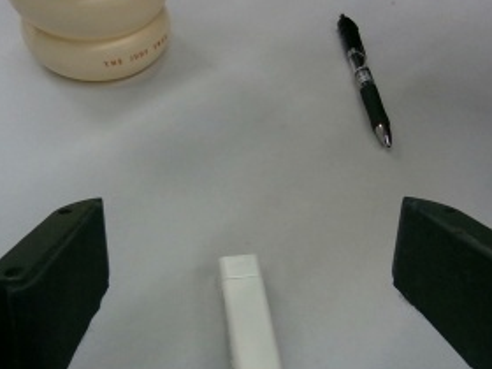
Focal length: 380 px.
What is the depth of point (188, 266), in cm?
19.8
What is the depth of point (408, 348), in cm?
18.3
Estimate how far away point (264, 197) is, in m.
0.226
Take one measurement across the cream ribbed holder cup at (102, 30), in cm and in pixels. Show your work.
Physical span ≈ 9.7 cm
Edges: (21, 30), (167, 30)
Span in the image = 167 − 21 = 146 px
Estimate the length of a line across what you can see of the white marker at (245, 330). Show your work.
Physical span ≈ 1.8 cm
Edges: (230, 332), (271, 327)
Span in the image = √((271 − 230)² + (332 − 327)²) = 41 px
